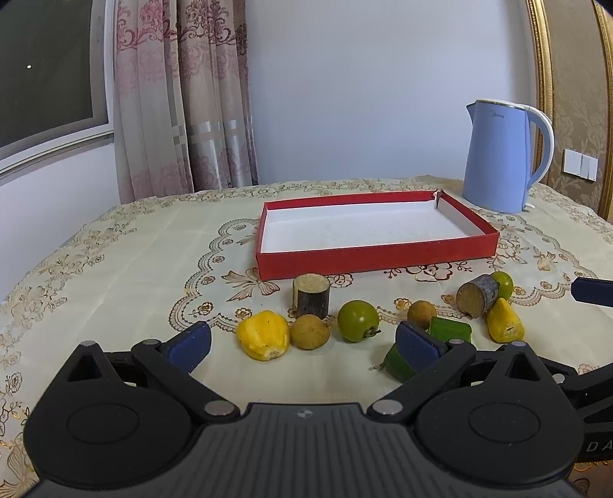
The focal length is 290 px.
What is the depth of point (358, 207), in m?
0.483
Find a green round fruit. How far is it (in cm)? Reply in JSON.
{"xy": [358, 317], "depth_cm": 22.6}
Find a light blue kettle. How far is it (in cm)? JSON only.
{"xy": [499, 177], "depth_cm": 47.0}
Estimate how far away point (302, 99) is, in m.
1.184
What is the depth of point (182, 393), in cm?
6.4
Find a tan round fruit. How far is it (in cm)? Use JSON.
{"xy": [309, 332], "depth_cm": 22.3}
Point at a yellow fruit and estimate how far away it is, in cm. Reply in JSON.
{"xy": [263, 334], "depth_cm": 22.2}
